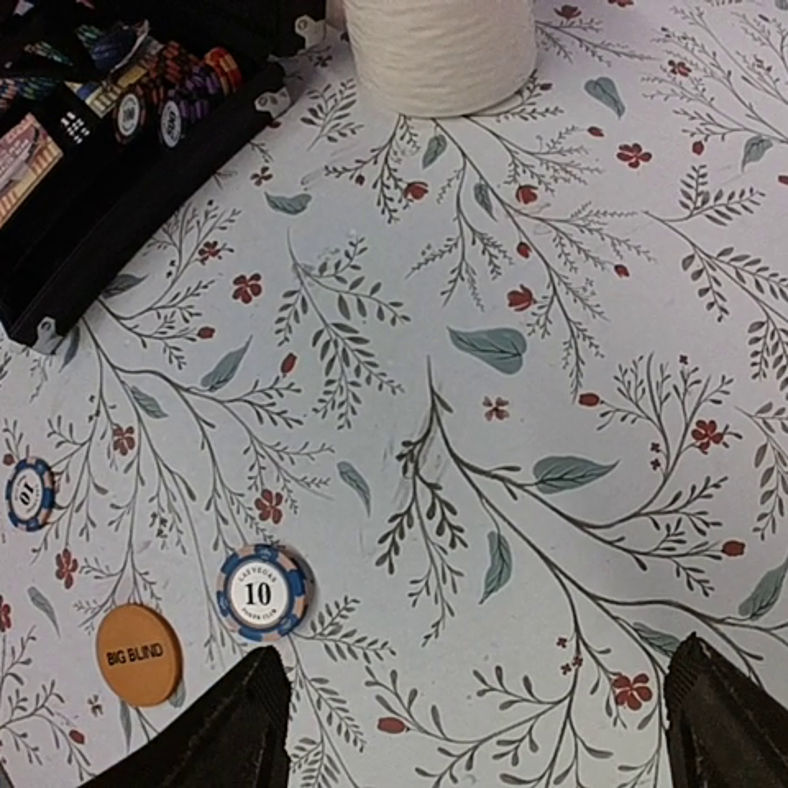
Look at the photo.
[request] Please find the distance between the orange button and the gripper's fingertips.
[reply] 19.6 cm.
